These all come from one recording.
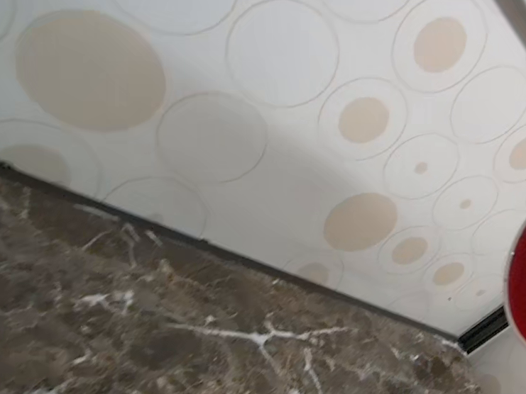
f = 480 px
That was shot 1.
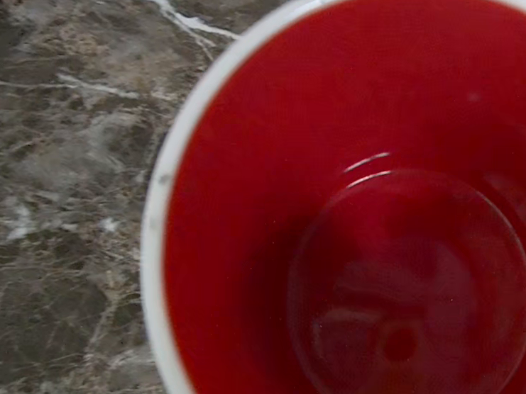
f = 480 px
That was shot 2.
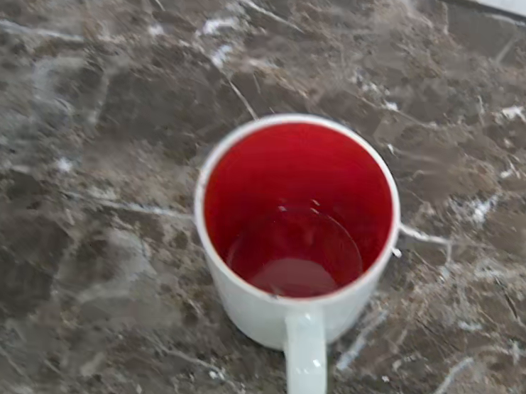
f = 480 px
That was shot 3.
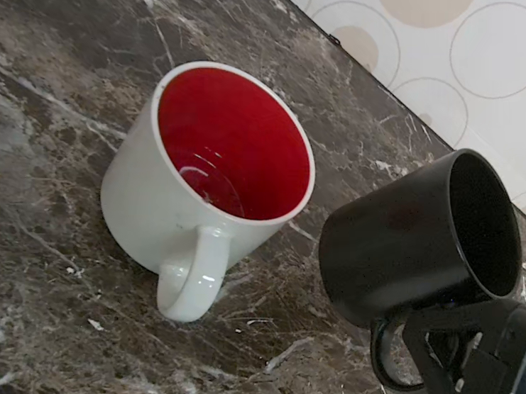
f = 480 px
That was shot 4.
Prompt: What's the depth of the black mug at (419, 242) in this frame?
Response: around 23 centimeters

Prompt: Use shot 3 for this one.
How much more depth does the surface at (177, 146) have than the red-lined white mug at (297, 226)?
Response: around 5 centimeters

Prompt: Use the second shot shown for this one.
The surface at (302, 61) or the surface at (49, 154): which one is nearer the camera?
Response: the surface at (302, 61)

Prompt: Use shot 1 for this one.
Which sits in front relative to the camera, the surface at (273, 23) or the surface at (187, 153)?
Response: the surface at (273, 23)

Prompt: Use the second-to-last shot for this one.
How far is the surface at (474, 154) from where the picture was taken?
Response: around 32 centimeters

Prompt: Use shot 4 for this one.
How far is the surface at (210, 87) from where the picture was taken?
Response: around 28 centimeters

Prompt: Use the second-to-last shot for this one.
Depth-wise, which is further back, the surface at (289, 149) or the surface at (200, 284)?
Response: the surface at (200, 284)

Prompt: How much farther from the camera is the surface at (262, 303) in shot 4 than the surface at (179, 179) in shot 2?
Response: 23 centimeters

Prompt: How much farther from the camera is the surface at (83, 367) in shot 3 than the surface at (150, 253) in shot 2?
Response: 18 centimeters

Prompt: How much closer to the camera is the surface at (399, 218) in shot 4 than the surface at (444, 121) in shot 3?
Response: 9 centimeters

